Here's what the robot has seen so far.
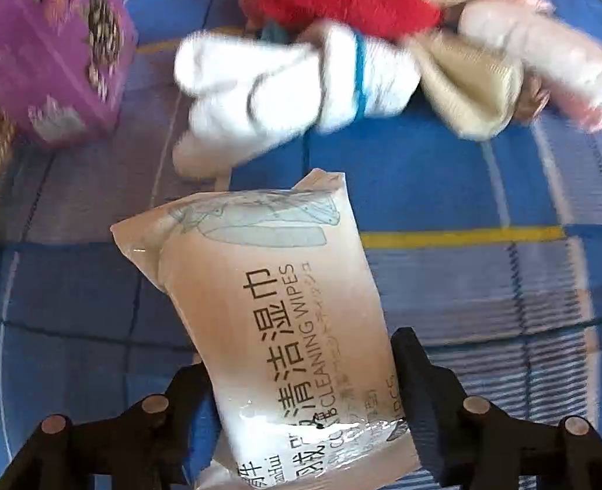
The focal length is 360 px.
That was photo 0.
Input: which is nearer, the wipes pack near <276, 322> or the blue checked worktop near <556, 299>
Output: The wipes pack is nearer the lens.
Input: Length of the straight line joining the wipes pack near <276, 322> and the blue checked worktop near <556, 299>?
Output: Somewhere around 15.0 centimeters.
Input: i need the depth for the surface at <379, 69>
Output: About 16.3 centimeters.
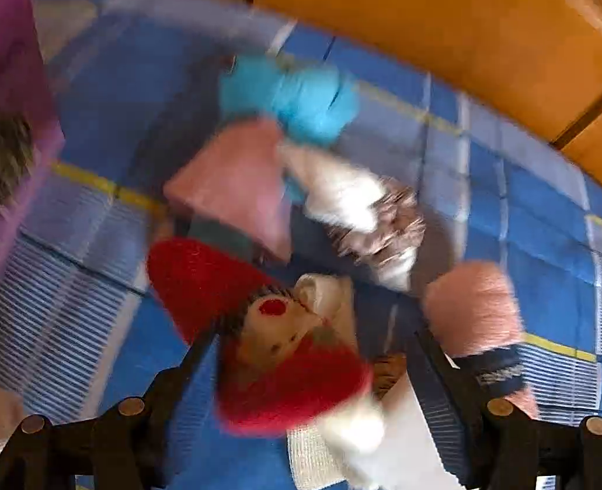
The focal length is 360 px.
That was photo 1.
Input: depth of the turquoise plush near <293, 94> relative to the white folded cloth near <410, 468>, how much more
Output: 4.7 centimeters behind.
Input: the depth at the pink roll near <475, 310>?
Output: Somewhere near 17.0 centimeters.
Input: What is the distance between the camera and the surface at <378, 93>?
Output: Estimated at 27.1 centimeters.
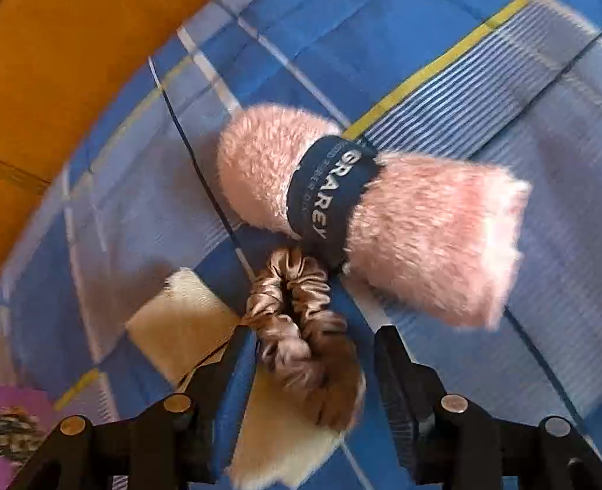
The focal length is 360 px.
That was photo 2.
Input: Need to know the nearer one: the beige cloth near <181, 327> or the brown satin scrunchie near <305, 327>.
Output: The closer one is the brown satin scrunchie.
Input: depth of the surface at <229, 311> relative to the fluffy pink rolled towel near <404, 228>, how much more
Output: Roughly 6.4 centimeters farther from the camera.
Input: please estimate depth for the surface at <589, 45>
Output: 11.3 centimeters from the camera.
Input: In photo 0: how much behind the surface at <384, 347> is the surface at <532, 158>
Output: Just about 8.0 centimeters.
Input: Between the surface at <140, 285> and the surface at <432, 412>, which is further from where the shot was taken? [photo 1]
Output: The surface at <140, 285> sits farther back.
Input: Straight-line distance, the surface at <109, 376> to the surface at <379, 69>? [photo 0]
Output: 21.4 centimeters
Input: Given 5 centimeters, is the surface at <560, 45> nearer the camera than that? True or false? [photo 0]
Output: false
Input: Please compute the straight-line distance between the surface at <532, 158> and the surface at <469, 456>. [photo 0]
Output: approx 18.5 centimeters
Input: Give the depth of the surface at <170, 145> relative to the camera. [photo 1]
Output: 20.9 centimeters.
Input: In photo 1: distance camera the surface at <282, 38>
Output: 27.5 centimeters, roughly.
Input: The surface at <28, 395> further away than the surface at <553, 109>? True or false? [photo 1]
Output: false
